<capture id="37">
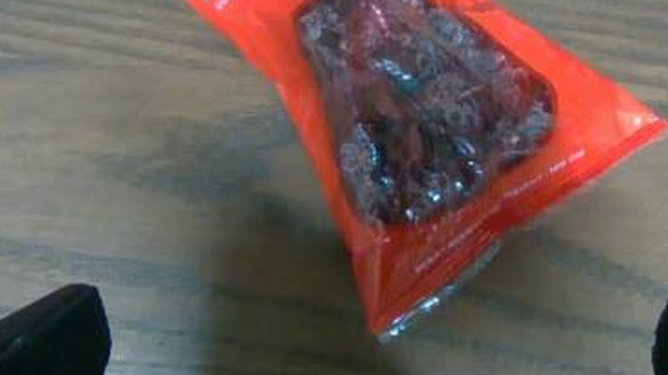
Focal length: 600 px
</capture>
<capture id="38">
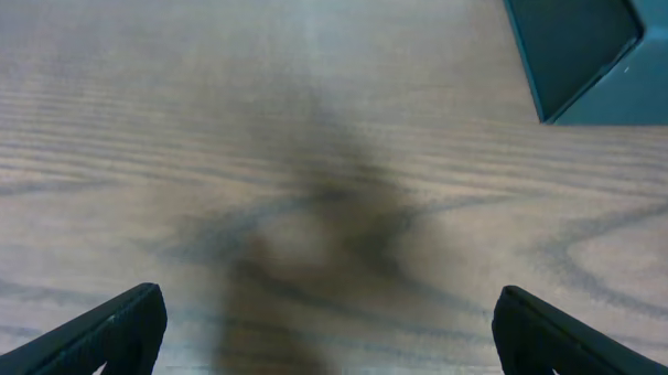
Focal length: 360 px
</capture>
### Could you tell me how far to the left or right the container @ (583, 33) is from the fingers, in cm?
right by 15.3 centimetres

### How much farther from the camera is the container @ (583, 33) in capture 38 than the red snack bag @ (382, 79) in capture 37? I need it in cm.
3.1 centimetres

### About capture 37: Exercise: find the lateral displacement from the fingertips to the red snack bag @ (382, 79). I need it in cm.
right by 0.2 centimetres

